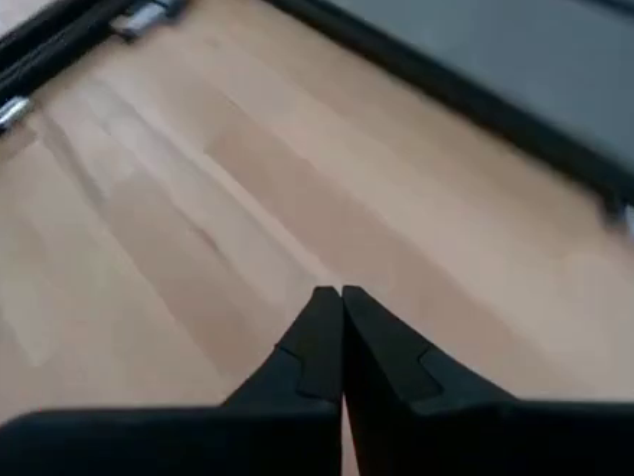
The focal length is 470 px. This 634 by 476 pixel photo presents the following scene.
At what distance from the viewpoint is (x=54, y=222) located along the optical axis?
35.7cm

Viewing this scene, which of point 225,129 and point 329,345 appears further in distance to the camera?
point 225,129

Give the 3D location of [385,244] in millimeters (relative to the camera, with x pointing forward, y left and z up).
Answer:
(307, -44, -4)

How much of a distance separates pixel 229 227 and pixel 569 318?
0.22 m

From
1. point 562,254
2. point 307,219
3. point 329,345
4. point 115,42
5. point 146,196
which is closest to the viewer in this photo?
point 329,345

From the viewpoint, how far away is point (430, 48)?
0.37 m

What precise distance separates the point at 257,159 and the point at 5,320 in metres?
0.22

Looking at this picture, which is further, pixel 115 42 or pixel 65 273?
pixel 115 42

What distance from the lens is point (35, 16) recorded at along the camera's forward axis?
46.0 centimetres

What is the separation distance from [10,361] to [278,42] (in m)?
0.33

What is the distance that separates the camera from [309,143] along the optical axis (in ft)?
1.16

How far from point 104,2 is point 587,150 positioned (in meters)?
0.46

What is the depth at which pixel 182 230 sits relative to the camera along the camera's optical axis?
0.34 m

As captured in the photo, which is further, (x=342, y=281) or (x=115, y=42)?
(x=115, y=42)

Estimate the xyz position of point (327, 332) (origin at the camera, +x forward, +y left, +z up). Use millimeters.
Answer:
(80, -2, -16)

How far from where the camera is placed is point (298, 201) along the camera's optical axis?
332mm

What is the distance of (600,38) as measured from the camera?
0.36 m

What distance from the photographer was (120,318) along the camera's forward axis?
1.022 ft

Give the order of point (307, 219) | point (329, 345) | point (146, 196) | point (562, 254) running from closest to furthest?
point (329, 345) → point (562, 254) → point (307, 219) → point (146, 196)

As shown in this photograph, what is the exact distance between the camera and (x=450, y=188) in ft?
1.05

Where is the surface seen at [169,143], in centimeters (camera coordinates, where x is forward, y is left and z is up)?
(37.6, 12.1, 7.7)

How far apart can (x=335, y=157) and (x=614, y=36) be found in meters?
0.23

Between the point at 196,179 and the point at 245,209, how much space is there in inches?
2.02
